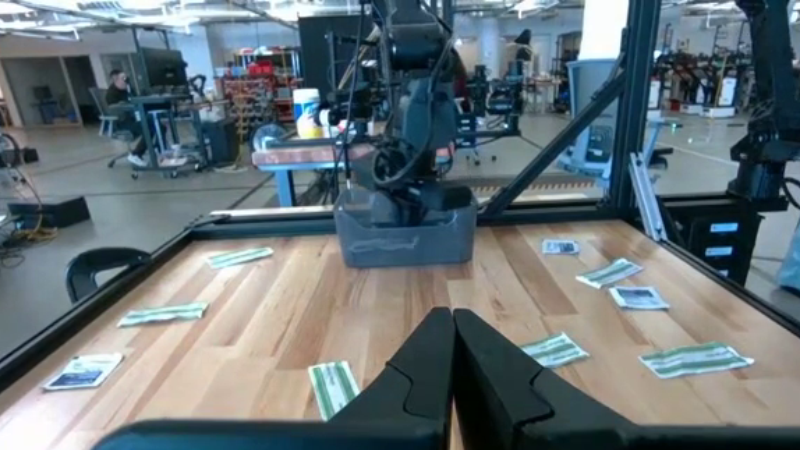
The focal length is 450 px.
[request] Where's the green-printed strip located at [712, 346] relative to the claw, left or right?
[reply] For the green-printed strip located at [712, 346], it's right.
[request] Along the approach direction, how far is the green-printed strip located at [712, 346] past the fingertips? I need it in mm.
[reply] I'd say 268 mm.
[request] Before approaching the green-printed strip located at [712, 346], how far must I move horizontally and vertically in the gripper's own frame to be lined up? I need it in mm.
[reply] Move the gripper 265 mm to the right and 166 mm down.
